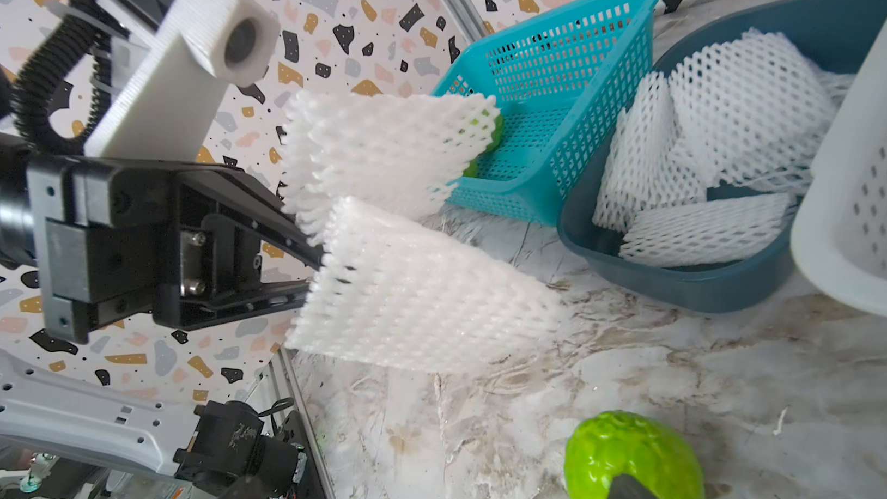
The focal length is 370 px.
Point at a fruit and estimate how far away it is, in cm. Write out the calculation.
Pixel: (620, 442)
Opposite edges: (567, 490), (695, 457)
Apparent size = √((695 - 567)² + (490 - 457)²) = 132 px
True size ≈ 7.2 cm
Distance from the camera = focal length × true size / apparent size = 370 × 7.2 / 132 = 20.2 cm
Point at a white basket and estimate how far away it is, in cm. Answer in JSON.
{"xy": [863, 219], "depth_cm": 17.2}
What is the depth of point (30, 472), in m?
0.981
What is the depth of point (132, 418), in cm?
38.5
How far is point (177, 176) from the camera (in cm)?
14.7
